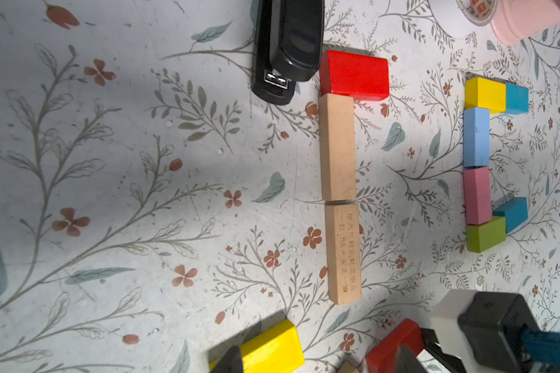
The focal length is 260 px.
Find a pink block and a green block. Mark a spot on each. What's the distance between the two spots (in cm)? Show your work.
Pink block: at (477, 196), depth ≈ 29.5 cm
Green block: at (485, 235), depth ≈ 30.8 cm
Offset across the image ≈ 4.5 cm
Depth offset = 30.8 − 29.5 = 1.3 cm
Total distance = √(offset across the image² + depth offset²) = √(4.5² + 1.3²) = 4.7 cm
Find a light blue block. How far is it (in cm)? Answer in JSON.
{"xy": [475, 115], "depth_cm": 28.8}
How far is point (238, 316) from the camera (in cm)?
18.1
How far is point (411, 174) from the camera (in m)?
0.260
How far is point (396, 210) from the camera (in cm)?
25.3
